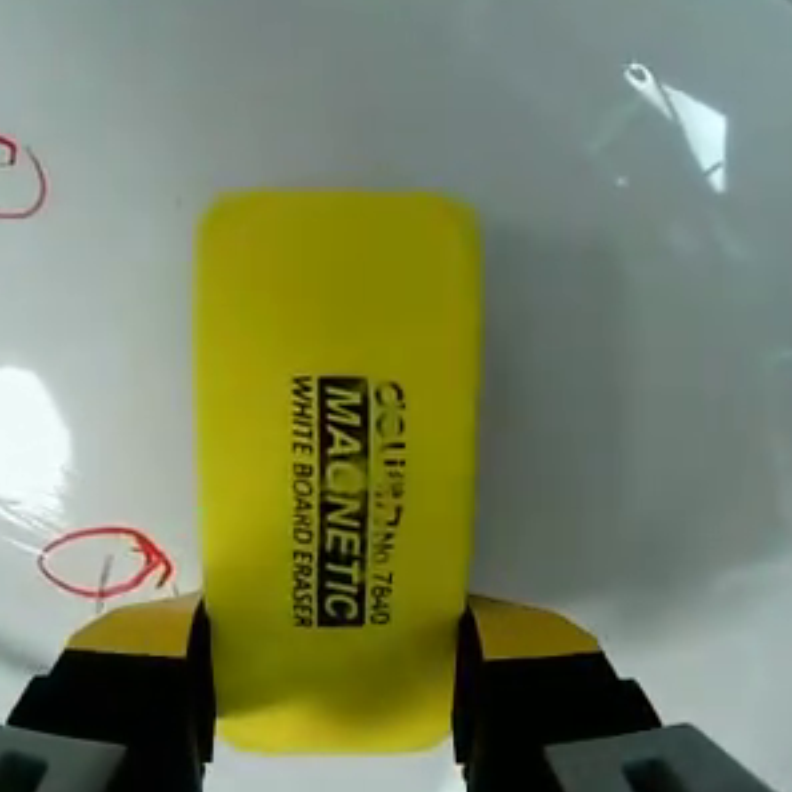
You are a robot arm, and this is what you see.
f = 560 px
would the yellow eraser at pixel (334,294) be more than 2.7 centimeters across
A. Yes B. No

A

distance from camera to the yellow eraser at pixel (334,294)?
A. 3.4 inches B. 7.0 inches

A

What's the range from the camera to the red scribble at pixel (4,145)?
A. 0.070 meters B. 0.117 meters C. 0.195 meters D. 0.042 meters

B

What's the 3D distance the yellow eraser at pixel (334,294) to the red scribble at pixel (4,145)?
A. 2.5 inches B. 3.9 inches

B

